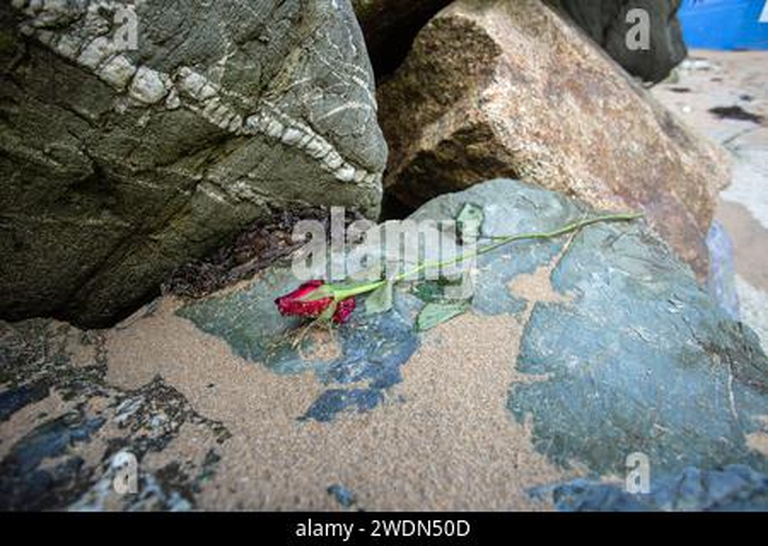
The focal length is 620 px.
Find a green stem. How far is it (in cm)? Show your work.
Pixel: (485, 251)
Edge pixels: (335, 296), (639, 214)
Span in pixels = √((639 − 335)² + (296 − 214)²) = 315 px
Actual span ≈ 33.5 cm
Distance from the camera = focal length × actual span ÷ span in pixels = 620 × 33.5 ÷ 315 = 65.9 cm
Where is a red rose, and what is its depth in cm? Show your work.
Pixel: (313, 304)
Edge pixels: (277, 299), (354, 307)
Span in pixels = √((354 − 277)² + (307 − 299)²) = 77 px
Actual span ≈ 6.3 cm
Distance from the camera = focal length × actual span ÷ span in pixels = 620 × 6.3 ÷ 77 = 50.7 cm
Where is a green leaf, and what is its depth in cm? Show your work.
Pixel: (439, 314)
Edge pixels: (417, 323), (468, 304)
Span in pixels = √((468 − 417)² + (323 − 304)²) = 54 px
Actual span ≈ 4.7 cm
Distance from the camera = focal length × actual span ÷ span in pixels = 620 × 4.7 ÷ 54 = 54.0 cm
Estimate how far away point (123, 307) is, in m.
0.581
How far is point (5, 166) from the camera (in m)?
0.464
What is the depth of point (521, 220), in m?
0.660
